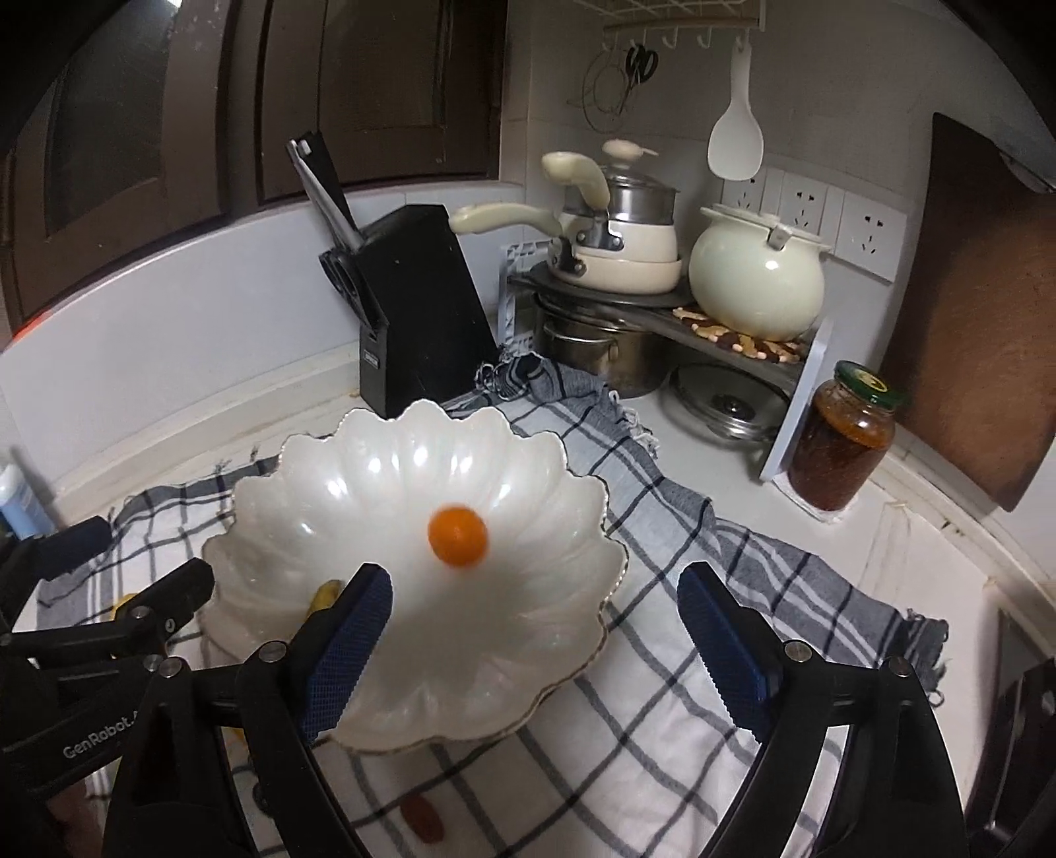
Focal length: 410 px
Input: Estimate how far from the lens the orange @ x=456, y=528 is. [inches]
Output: 12 inches.
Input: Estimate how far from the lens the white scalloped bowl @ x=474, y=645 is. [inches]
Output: 10 inches.
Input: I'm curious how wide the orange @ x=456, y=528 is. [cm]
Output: 4 centimetres.
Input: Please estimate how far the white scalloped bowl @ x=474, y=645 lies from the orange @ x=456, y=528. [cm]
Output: 9 centimetres.
